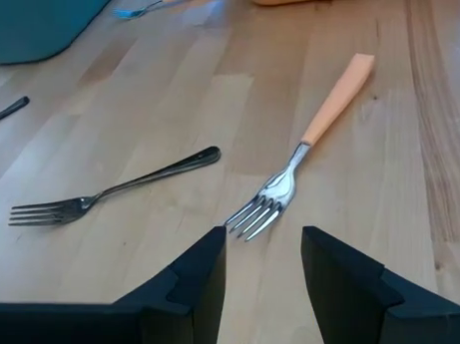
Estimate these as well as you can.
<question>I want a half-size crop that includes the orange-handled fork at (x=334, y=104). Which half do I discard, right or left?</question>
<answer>Left.</answer>
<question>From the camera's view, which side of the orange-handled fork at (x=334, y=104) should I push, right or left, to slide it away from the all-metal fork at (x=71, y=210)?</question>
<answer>Left.</answer>
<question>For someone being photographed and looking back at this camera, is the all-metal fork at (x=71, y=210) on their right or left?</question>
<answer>Right.</answer>
